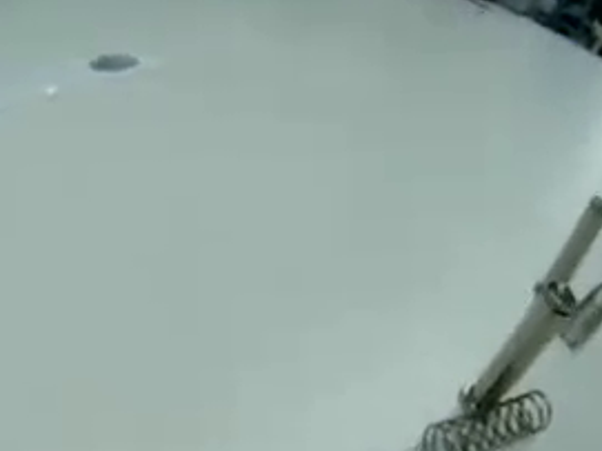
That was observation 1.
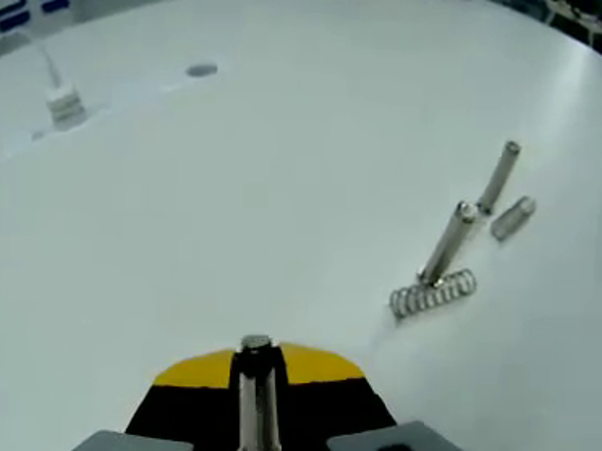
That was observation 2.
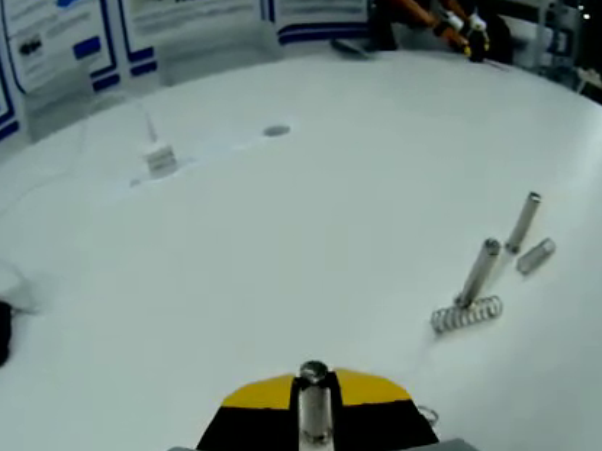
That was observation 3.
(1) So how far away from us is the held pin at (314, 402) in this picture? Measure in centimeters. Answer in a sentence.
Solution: The picture puts the held pin at (314, 402) at a depth of 11.0 centimetres.
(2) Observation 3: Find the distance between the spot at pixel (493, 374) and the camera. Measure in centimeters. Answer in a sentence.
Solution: Along the camera's viewing axis, the spot at pixel (493, 374) is 14.9 centimetres out.
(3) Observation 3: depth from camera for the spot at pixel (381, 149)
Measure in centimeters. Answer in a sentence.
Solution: The z-distance from the camera to the spot at pixel (381, 149) is 37.7 centimetres.
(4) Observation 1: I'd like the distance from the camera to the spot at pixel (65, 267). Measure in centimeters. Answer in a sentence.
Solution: From the look of it, the spot at pixel (65, 267) is 17.0 centimetres from the camera.
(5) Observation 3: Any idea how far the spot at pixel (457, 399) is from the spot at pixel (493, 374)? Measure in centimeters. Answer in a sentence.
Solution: The distance of the spot at pixel (457, 399) from the spot at pixel (493, 374) is about 3.1 centimetres.
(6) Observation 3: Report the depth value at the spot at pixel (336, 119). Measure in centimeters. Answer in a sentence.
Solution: Along the camera's viewing axis, the spot at pixel (336, 119) is 46.7 centimetres out.
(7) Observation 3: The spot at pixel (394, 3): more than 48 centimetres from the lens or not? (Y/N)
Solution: Y
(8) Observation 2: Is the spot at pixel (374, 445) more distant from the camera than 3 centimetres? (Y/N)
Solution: Y
